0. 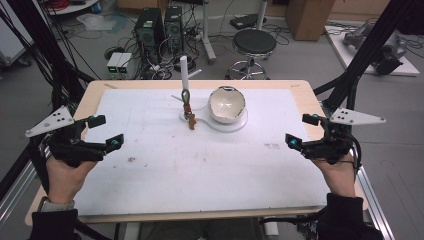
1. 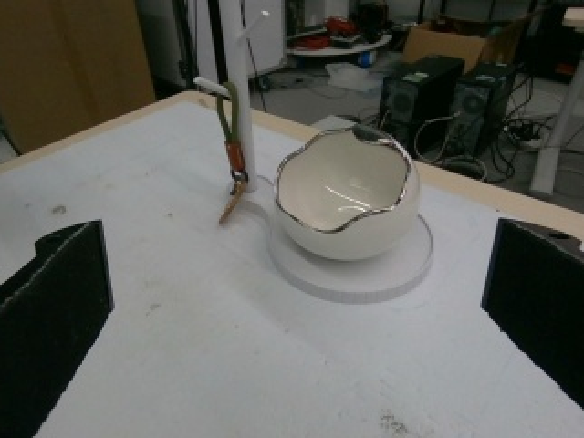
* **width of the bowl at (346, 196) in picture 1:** 0.13 meters
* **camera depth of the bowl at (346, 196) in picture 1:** 0.40 meters
